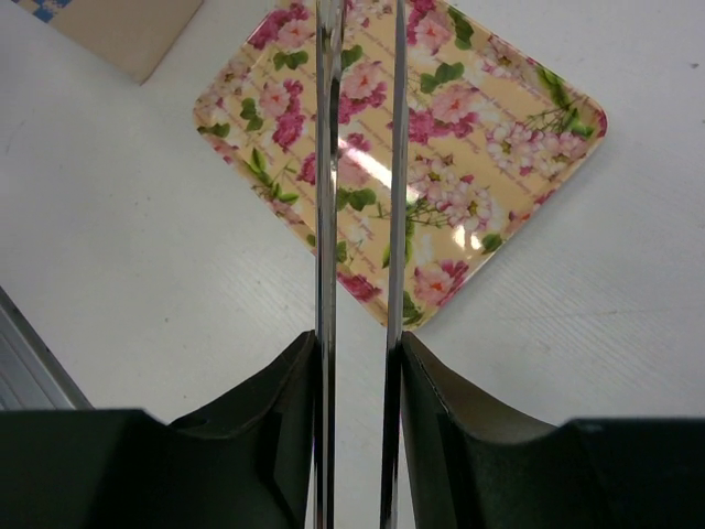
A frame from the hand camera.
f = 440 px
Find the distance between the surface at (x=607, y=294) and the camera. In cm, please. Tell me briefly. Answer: Depth: 28.2 cm.
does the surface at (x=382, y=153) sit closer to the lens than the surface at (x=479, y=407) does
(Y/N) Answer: N.
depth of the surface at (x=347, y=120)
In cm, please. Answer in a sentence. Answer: That's 35.8 cm.
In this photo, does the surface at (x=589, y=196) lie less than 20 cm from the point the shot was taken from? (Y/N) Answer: N.
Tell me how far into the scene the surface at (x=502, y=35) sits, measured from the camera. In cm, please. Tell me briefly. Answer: 33.0 cm or so.
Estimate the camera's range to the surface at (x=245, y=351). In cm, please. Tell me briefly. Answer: 36.2 cm from the camera.
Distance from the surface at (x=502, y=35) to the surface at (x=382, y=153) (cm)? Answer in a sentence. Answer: My estimate is 12.8 cm.
